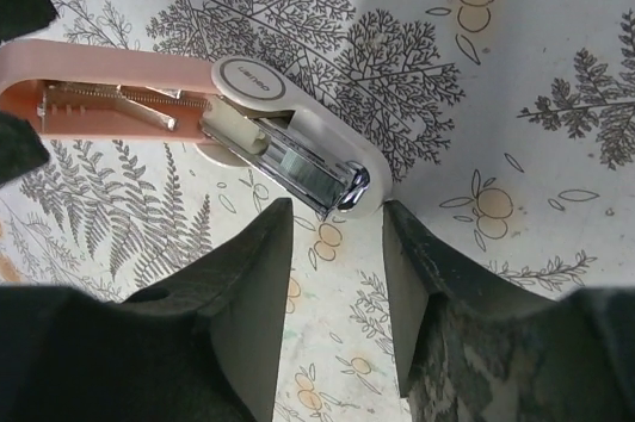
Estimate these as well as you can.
L/R of the stapler at (252, 119) w.r.t. gripper = left
the stapler at (252, 119) forward distance from tips along the gripper's pointing direction = 1.7cm
